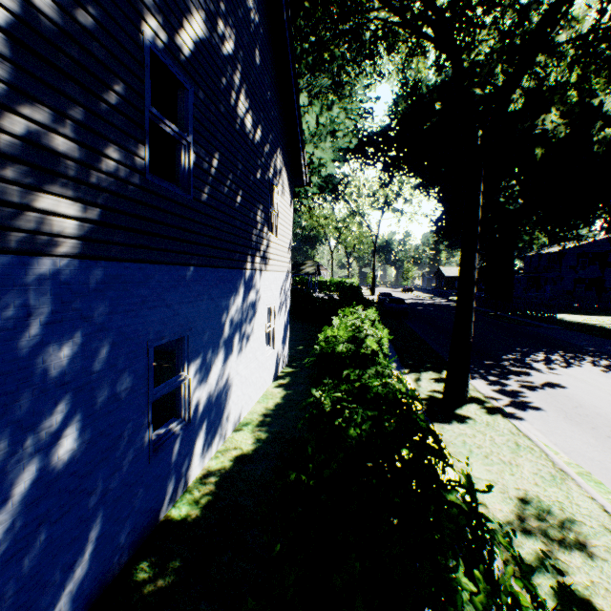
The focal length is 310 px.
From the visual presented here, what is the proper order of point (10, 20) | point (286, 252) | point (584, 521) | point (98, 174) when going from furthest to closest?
point (286, 252), point (584, 521), point (98, 174), point (10, 20)

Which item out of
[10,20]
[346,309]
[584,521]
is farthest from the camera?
[346,309]

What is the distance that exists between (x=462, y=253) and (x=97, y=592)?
908 cm

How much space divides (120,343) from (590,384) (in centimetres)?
1432

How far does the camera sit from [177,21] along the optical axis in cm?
398

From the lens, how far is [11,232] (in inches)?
87.4

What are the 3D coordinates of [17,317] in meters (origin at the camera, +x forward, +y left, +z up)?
(2.29, 2.15, -0.09)

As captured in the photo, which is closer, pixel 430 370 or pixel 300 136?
pixel 300 136

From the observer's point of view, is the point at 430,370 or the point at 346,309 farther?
the point at 430,370

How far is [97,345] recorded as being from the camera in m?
3.02

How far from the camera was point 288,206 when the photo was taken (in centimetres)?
1070

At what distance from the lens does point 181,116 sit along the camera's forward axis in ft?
14.6

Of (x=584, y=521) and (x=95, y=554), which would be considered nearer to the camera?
(x=95, y=554)

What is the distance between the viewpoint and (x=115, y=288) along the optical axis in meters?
3.20

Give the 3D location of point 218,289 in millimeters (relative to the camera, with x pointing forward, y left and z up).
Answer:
(5582, 1596, 288)

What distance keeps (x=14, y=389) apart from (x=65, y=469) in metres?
0.95

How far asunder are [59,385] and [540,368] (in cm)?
1538

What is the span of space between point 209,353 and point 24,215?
3467 millimetres

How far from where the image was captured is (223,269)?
5773 millimetres

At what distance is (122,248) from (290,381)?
7452 mm

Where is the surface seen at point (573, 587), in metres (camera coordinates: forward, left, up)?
(3.39, -2.97, -3.13)

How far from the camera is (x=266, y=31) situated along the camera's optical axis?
745cm

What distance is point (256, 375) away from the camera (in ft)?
26.5
